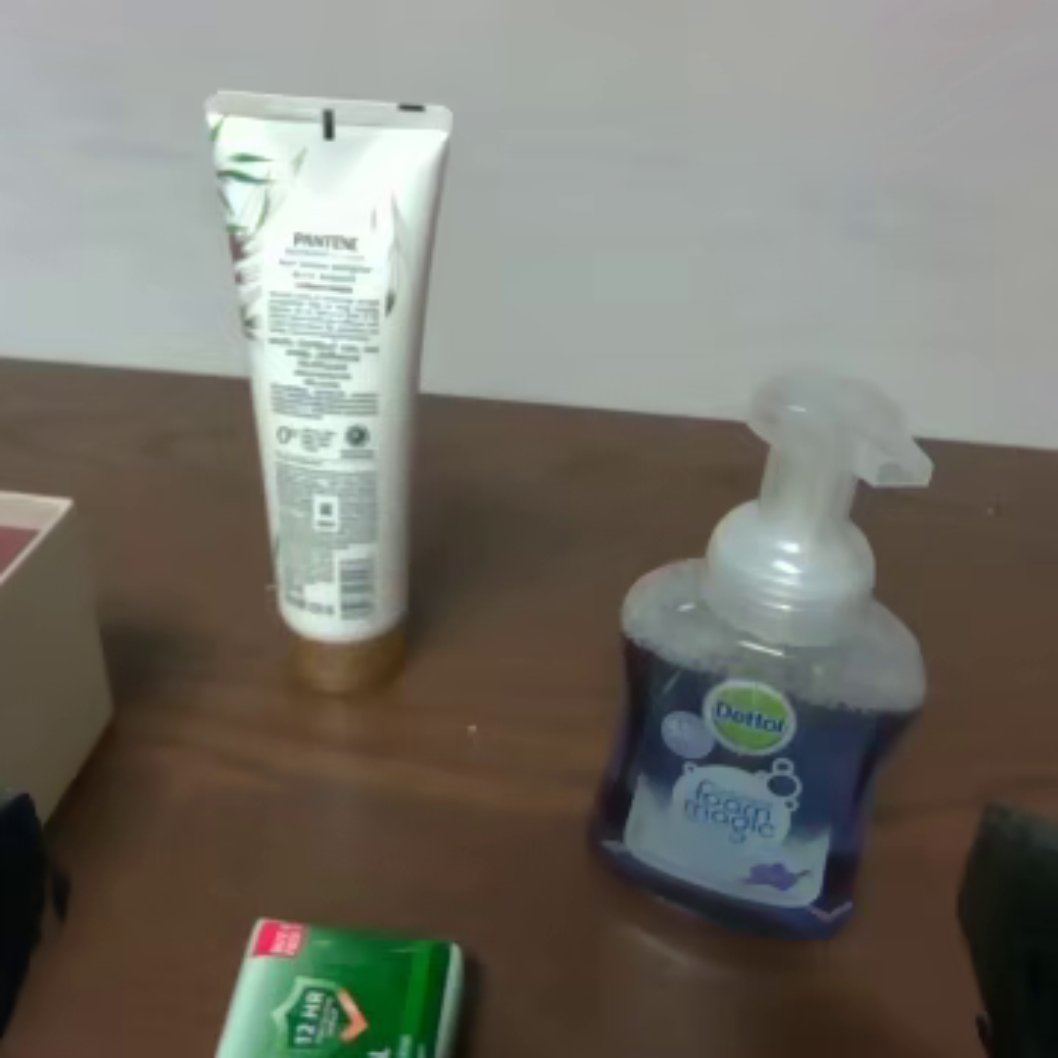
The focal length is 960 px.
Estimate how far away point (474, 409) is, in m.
0.611
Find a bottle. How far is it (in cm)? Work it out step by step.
Pixel: (771, 659)
Edges: (626, 598), (921, 696)
Size in the image = sqrt((921 - 626)^2 + (696 - 598)^2) = 311 px
Physical size: about 7.9 cm
Distance from the camera = focal length * physical size / size in the image = 960 * 7.9 / 311 = 24.4 cm
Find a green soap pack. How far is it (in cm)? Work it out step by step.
Pixel: (345, 994)
Edges: (236, 988), (459, 988)
Size in the image = 459 - 236 = 223 px
Physical size: about 5.6 cm
Distance from the camera = focal length * physical size / size in the image = 960 * 5.6 / 223 = 24.1 cm
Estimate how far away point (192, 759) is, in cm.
33.7
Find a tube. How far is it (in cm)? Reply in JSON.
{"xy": [327, 163], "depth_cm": 28.9}
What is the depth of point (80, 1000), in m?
0.258
